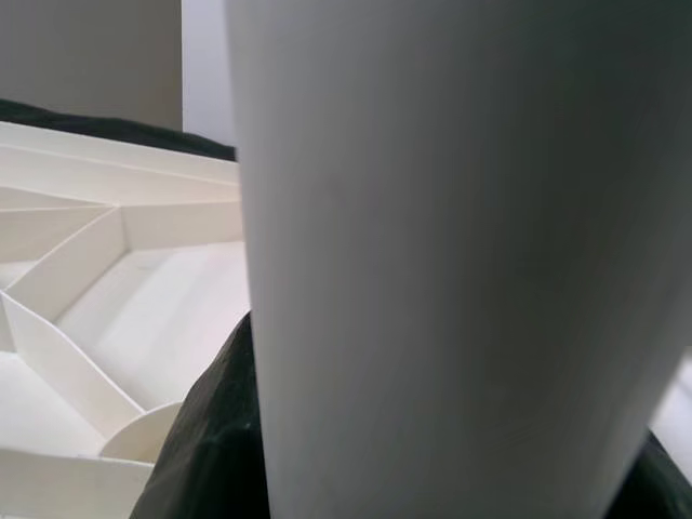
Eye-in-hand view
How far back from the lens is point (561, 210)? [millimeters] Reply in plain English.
From the viewpoint of this photo, point (561, 210) is 50mm away.
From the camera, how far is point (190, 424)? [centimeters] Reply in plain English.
The camera sees point (190, 424) at a depth of 6.5cm.
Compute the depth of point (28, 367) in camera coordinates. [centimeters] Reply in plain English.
Along the camera's viewing axis, point (28, 367) is 23.5cm out.
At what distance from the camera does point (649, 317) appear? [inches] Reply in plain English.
In camera coordinates, point (649, 317) has a depth of 2.4in.
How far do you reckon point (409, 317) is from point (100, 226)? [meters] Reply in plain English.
In the real scene, point (409, 317) and point (100, 226) are separated by 0.327m, point to point.
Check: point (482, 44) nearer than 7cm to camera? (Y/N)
Y
